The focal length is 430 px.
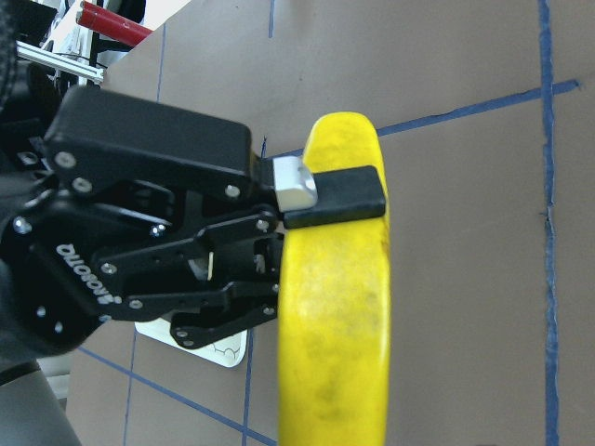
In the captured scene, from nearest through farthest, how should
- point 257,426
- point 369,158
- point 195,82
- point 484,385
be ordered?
point 369,158 < point 484,385 < point 257,426 < point 195,82

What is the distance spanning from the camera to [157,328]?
0.835 metres

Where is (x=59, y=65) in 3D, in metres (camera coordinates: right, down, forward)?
(-0.662, -0.432, 1.185)

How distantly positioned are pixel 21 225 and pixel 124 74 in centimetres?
116.0

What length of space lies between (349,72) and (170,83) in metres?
0.530

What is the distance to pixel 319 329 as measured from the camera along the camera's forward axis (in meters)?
0.139

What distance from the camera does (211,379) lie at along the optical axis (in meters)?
0.691

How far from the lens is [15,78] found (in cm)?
15.5

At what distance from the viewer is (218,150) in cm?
14.0

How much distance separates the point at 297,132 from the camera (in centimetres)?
61.5

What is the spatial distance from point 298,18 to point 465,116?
33.7 cm

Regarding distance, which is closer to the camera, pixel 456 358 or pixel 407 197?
pixel 456 358

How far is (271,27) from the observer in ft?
2.276

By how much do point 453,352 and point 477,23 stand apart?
328 millimetres

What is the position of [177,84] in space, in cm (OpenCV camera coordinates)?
(-26.0, -29.4, 91.8)

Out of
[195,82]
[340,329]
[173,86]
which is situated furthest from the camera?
[173,86]

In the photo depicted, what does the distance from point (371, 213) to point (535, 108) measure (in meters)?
0.311

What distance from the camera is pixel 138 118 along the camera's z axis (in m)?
0.136

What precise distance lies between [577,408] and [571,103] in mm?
248

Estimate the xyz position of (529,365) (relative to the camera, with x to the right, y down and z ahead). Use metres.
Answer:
(0.194, 0.122, 0.361)

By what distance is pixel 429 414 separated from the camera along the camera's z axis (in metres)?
0.420

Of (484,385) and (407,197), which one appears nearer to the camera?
(484,385)

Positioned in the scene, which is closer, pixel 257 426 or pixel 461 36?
pixel 461 36
